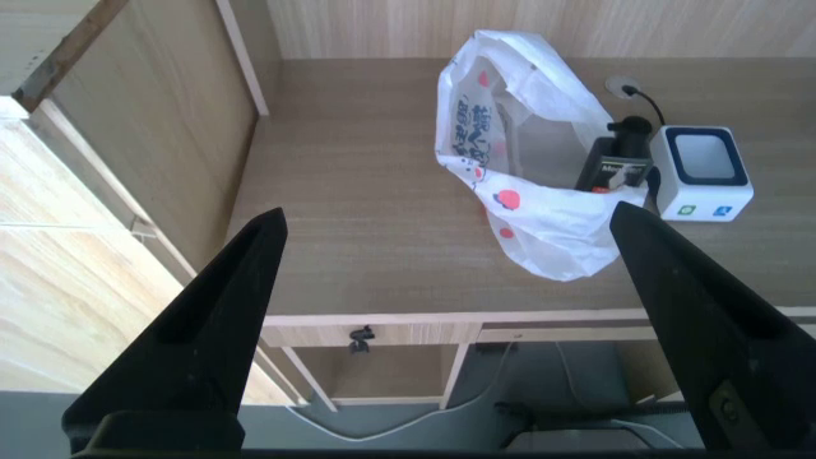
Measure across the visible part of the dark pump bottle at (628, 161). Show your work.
True size ≈ 6.9 cm
Edge pixels: (593, 146), (648, 170)
Size in pixels = sqrt((648 - 593)^2 + (170 - 146)^2) = 60 px
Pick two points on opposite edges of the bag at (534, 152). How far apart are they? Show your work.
True size ≈ 29.8 cm
Edge pixels: (460, 51), (612, 259)
Size in pixels = sqrt((612 - 460)^2 + (259 - 51)^2) = 258 px
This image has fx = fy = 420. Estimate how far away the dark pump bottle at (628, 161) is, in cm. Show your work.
Depth = focal length * true size / size in pixels = 420 * 6.9 / 60 = 48.3 cm
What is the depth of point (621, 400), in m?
1.11
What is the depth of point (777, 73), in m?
0.73
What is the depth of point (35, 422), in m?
1.10
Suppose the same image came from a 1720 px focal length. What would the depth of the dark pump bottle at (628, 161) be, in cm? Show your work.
Depth = focal length * true size / size in pixels = 1720 * 6.9 / 60 = 197.8 cm
